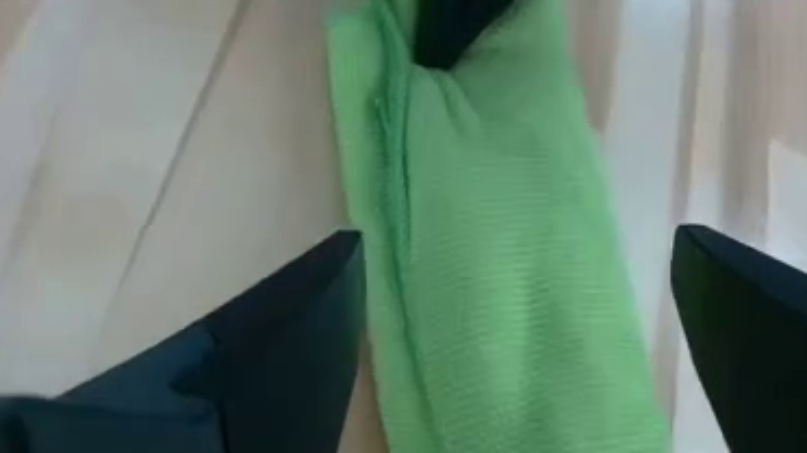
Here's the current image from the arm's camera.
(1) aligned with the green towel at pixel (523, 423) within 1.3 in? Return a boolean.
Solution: False
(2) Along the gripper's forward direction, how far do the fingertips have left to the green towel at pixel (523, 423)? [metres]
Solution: 0.045
